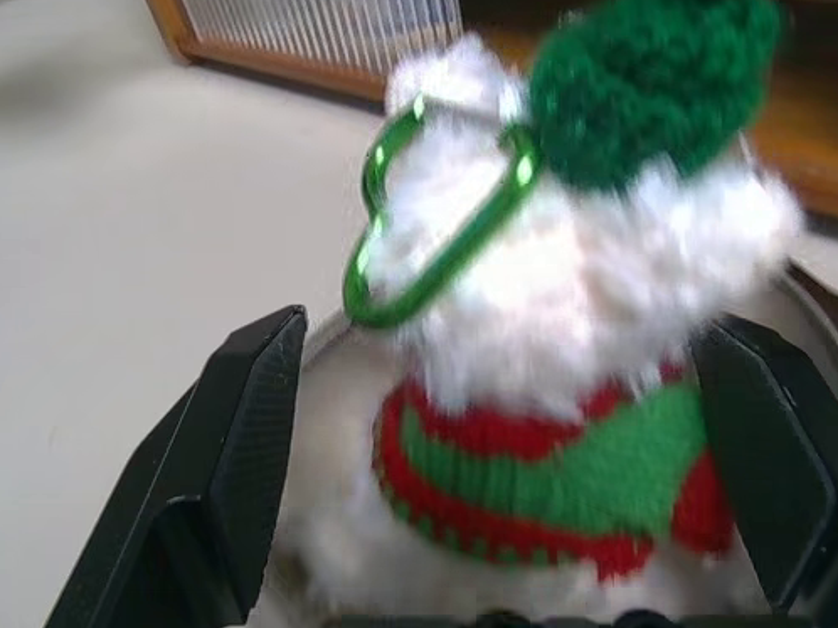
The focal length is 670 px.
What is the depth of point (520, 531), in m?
0.111
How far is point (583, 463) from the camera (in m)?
0.107
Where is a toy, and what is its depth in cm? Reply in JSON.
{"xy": [571, 214], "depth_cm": 10.2}
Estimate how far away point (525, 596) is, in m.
0.113
